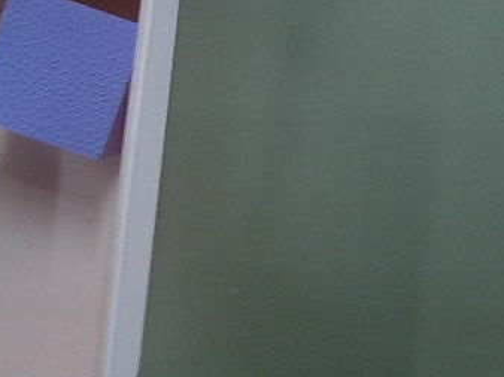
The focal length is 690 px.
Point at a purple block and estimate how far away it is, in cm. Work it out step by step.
Position in the image: (54, 79)
Edge pixels: (40, 141), (86, 7)
Span in the image = sqrt((86 - 40)^2 + (141 - 7)^2) = 142 px
True span ≈ 6.1 cm
Depth = focal length * true span / span in the image = 690 * 6.1 / 142 = 29.6 cm
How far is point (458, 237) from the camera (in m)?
0.36
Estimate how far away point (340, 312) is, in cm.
35.9
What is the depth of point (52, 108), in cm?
29.6
